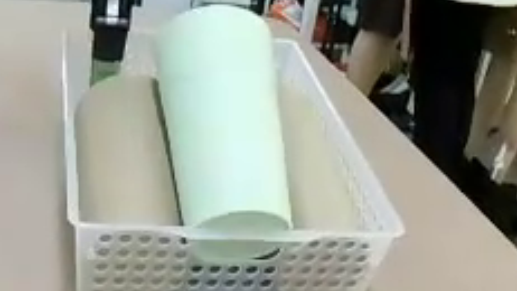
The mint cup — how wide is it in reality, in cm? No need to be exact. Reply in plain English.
8 cm, roughly.
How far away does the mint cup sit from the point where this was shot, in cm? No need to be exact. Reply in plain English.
51 cm, roughly.
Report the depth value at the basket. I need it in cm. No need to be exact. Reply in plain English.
49 cm from the camera.
